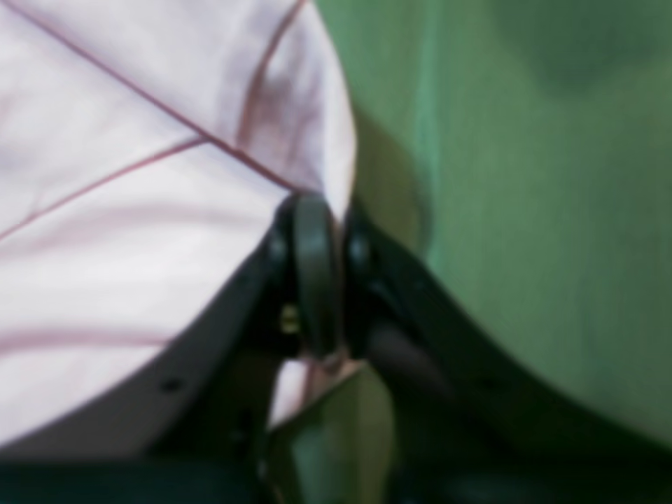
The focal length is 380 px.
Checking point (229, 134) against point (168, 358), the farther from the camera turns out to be point (229, 134).
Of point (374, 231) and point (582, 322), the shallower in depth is point (374, 231).
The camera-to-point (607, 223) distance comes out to 12 cm.
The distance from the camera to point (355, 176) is 12 cm.
